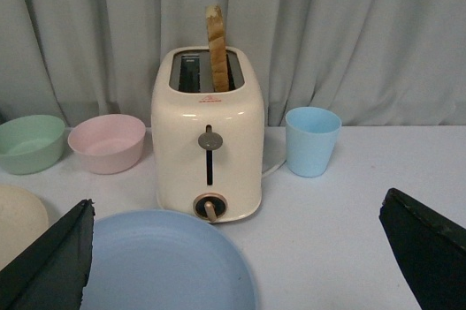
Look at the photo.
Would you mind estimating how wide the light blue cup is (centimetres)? Approximately 6.6 cm
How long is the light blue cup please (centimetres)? Approximately 10.3 cm
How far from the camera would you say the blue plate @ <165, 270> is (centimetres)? Approximately 37.5 cm
